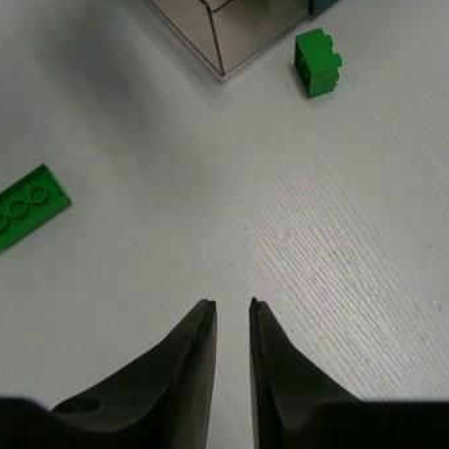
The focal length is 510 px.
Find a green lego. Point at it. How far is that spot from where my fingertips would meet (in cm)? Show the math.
Where the fingertips would meet: pixel (232, 313), depth: about 14.9 cm
Green lego: pixel (34, 199), depth: about 35.2 cm
Forward = object depth - fingertip depth = 35.2 - 14.9 = 20.3 cm
Right of the fingertips: about -14.5 cm
Down from the fingertips: about -5.6 cm
Straight-line distance = sqrt(forward^2 + right^2 + down^2) = sqrt(20.3^2 + (-14.5)^2 + (-5.6)^2) = 25.6 cm
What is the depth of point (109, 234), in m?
0.35
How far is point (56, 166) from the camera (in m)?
0.36
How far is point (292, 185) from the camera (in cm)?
35.1
